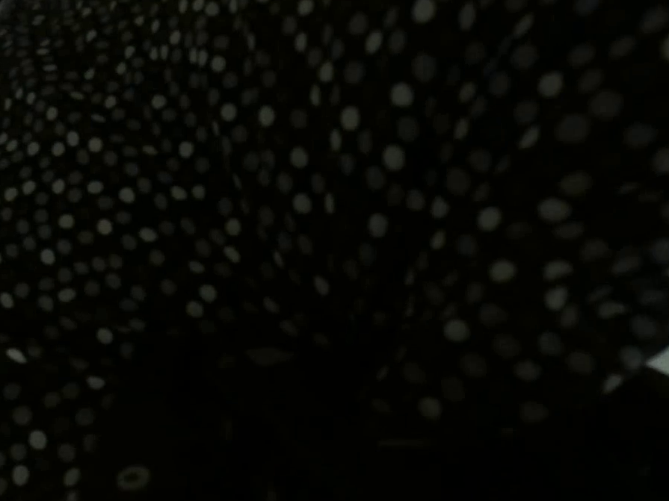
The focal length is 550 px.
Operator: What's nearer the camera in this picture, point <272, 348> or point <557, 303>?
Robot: Point <557, 303>
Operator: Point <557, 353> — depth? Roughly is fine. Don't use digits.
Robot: Eight centimetres
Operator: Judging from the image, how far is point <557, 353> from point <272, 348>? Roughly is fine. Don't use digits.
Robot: Six centimetres
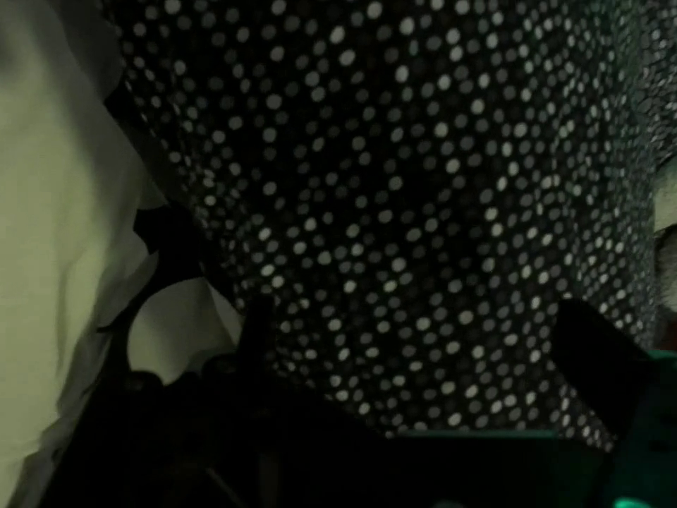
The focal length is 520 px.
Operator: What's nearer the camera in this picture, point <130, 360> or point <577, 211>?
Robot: Point <577, 211>
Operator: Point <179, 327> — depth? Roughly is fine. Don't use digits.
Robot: Thirty-six centimetres
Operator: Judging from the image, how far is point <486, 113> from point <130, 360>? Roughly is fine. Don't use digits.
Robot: Twenty-nine centimetres
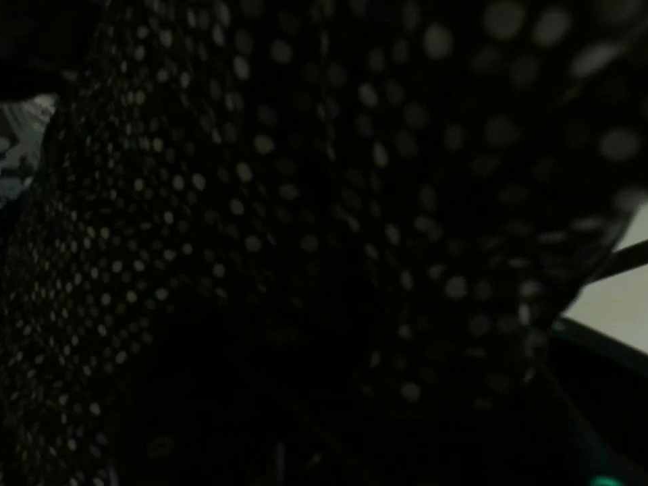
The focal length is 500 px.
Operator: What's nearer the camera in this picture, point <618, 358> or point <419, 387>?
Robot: Point <419, 387>
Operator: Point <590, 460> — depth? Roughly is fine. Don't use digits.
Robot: Eight centimetres
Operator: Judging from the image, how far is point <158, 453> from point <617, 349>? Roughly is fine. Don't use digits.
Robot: Ten centimetres
